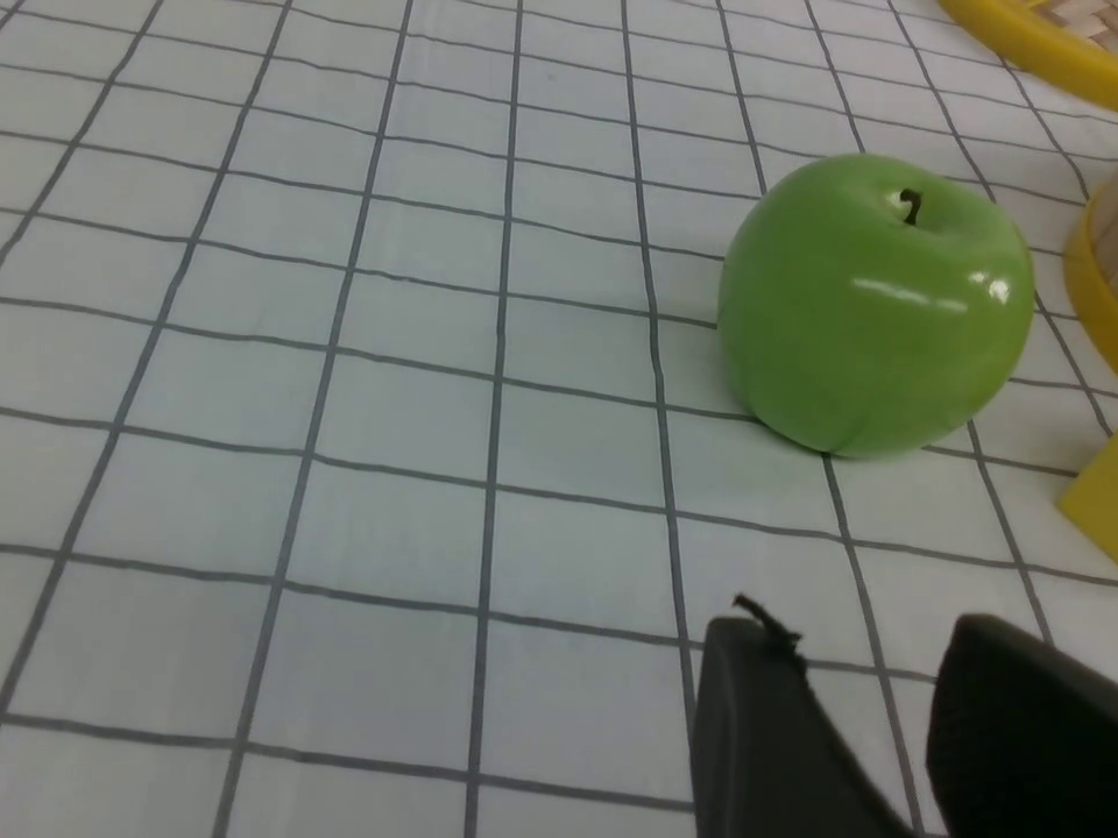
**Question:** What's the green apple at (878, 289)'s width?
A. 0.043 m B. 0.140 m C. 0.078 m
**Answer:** C

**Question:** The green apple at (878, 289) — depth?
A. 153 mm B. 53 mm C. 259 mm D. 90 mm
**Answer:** C

